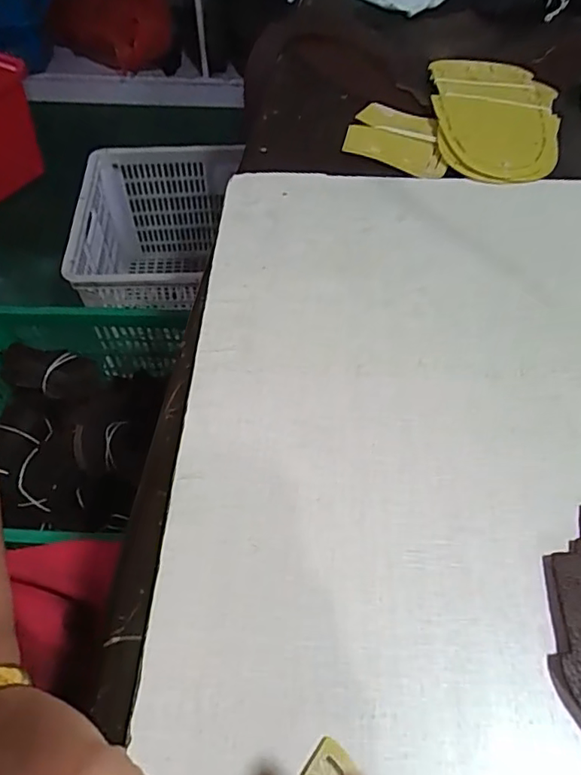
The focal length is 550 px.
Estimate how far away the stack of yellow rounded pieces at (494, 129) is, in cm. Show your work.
Edges: (436, 121), (560, 121)
Real span ~ 10.3 cm
Apparent span = 560 - 436 = 124 px
Depth = focal length * real span / apparent span = 550 * 10.3 / 124 = 45.7 cm
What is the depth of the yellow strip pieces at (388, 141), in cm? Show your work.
Edges: (345, 137), (447, 168)
Real span ~ 8.6 cm
Apparent span = sqrt((447 - 345)**2 + (168 - 137)**2) = 107 px
Depth = focal length * real span / apparent span = 550 * 8.6 / 107 = 44.2 cm
